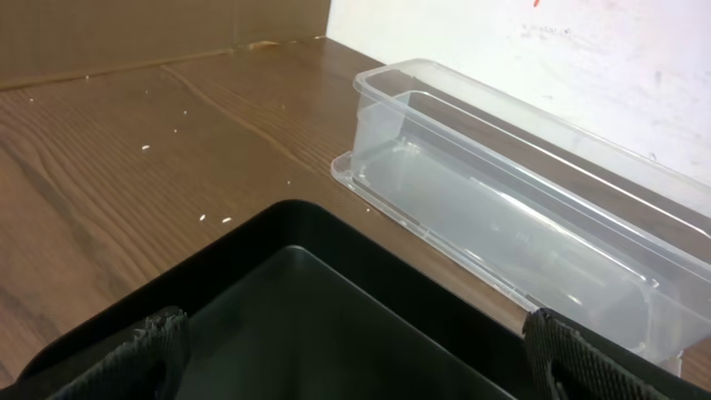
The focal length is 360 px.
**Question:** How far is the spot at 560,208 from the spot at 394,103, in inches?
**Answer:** approx. 5.6 in

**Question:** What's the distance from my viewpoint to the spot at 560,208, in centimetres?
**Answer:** approx. 24.7 cm

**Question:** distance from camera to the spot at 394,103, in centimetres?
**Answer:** approx. 28.2 cm

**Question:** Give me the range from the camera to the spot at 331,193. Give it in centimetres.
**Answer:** approx. 34.1 cm

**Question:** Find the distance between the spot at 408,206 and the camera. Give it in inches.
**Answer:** approx. 13.0 in

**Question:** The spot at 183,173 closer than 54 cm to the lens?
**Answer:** yes

